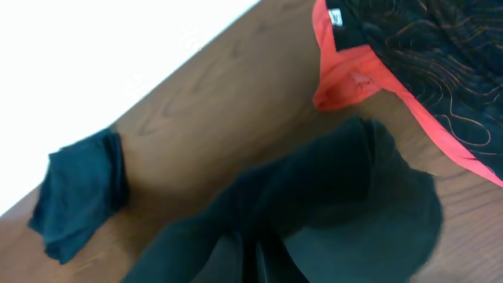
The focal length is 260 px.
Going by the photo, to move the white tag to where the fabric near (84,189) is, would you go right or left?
Left
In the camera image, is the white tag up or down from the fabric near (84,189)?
Up
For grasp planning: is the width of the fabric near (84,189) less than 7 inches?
No
